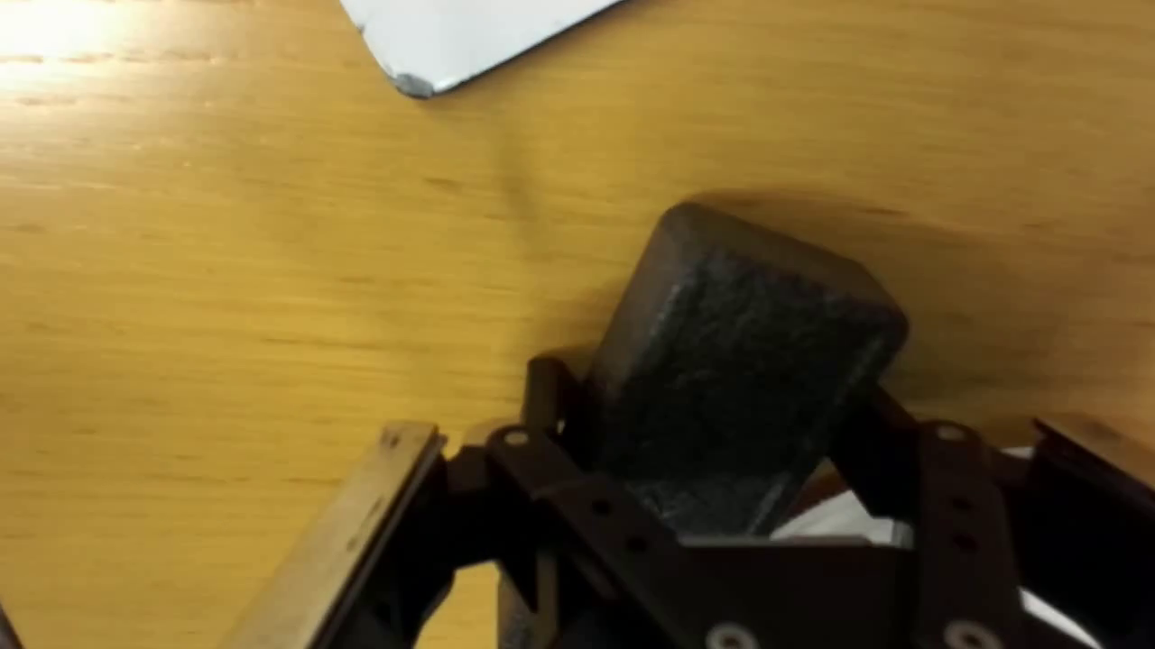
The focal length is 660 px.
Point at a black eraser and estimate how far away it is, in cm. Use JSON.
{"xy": [749, 347], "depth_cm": 12.8}
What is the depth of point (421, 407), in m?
0.17
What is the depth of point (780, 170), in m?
0.14
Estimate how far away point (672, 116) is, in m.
0.14
